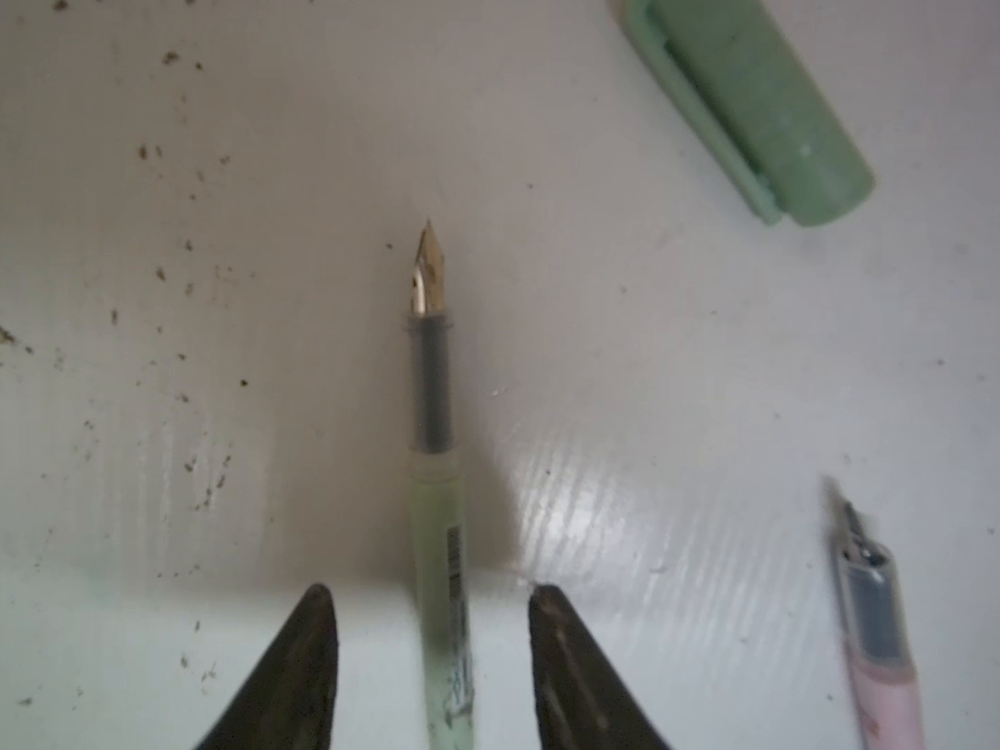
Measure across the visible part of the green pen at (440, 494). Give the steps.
Real span: about 1.1 cm
Edge pixels: (410, 496), (463, 493)
Span in pixels = sqrt((463 - 410)^2 + (496 - 493)^2) = 53 px
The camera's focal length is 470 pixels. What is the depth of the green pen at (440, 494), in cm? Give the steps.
Depth = focal length * real span / span in pixels = 470 * 1.1 / 53 = 9.8 cm
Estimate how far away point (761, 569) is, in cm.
11.0
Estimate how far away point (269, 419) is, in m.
0.097
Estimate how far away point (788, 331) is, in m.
0.097
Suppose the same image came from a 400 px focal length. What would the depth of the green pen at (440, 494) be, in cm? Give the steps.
Depth = focal length * real span / span in pixels = 400 * 1.1 / 53 = 8.3 cm
